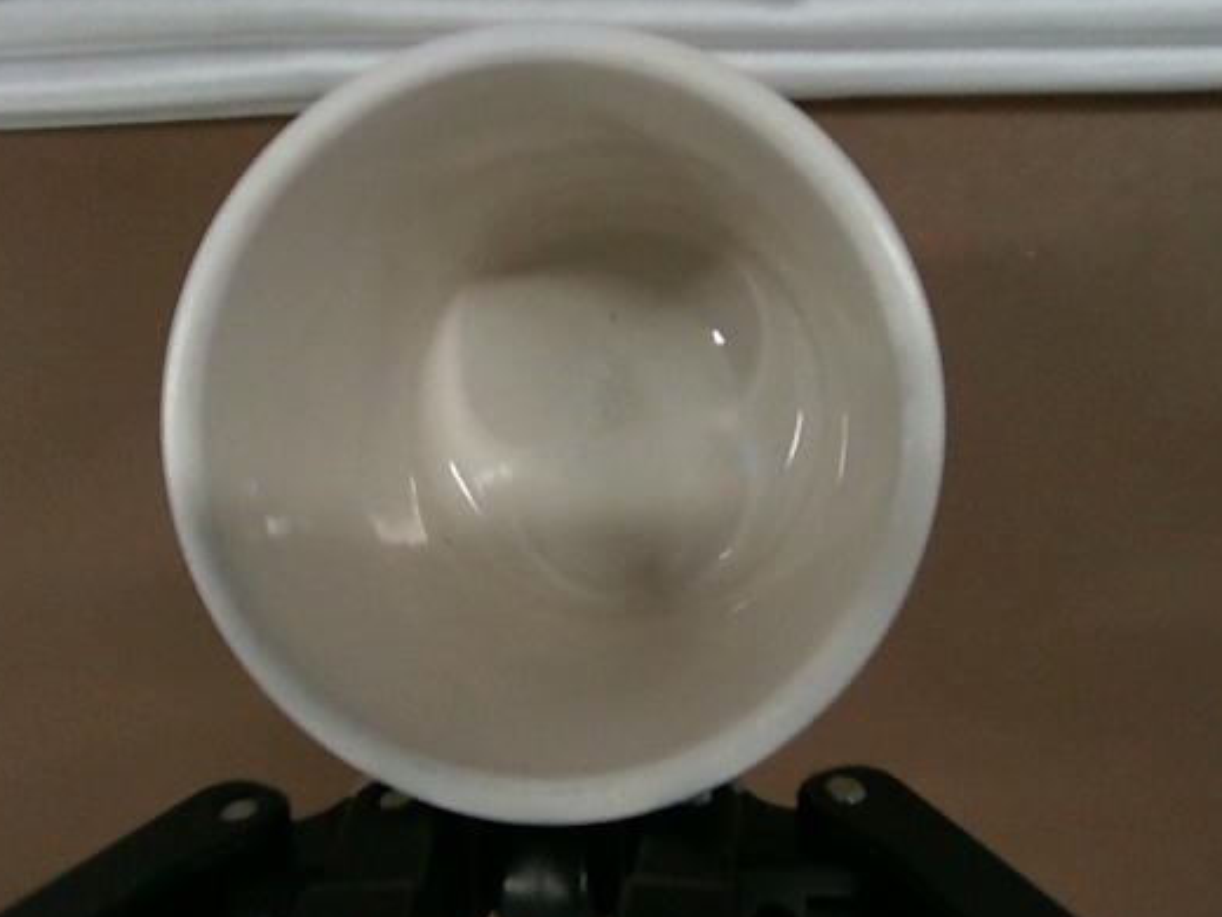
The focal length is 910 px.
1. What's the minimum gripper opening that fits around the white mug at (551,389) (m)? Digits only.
0.087
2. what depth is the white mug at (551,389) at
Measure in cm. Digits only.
17.3
